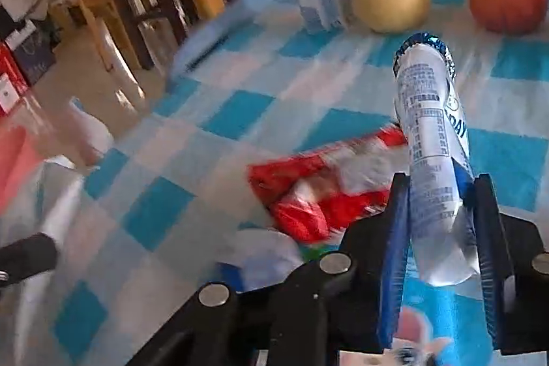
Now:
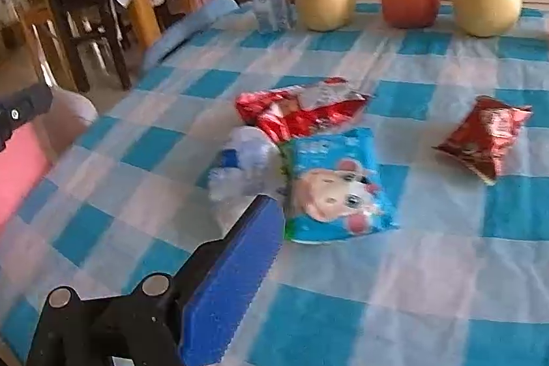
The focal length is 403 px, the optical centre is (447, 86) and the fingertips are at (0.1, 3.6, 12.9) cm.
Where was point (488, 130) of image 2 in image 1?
out of view
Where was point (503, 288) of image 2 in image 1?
out of view
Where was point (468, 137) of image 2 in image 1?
out of view
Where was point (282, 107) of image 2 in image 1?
[315, 188]
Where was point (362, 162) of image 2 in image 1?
[431, 320]
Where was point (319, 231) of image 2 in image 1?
out of view
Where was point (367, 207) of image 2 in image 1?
out of view
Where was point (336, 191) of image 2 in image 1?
out of view
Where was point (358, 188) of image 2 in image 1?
out of view
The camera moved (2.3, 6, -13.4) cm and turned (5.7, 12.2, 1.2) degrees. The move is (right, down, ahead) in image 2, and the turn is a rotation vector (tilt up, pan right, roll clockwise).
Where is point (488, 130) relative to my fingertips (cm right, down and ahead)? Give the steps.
In image 1: out of view, so can't triangulate
Depth by eye ≈ 29.1 cm
Right of the camera = (x − centre x) × depth / focal length = (488 − 447) × 29.1 / 403 = 3.0 cm
Down from the camera = (y − centre y) × depth / focal length = (130 − 86) × 29.1 / 403 = 3.2 cm
Offset = (right, down, depth) − fingertips = (3.0, 3.2, 29.1) − (0.1, 3.6, 12.9) = (2.9, -0.4, 16.2) cm
Would the fingertips close on that exact spot? no
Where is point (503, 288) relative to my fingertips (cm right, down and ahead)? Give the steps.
In image 1: out of view, so can't triangulate
Depth by eye ≈ 20.7 cm
Right of the camera ≈ 3.2 cm
Down from the camera ≈ 11.4 cm
Offset = (right, down, depth) − fingertips = (3.2, 11.4, 20.7) − (0.1, 3.6, 12.9) = (3.1, 7.8, 7.8) cm
Would the fingertips close on that exact spot? no
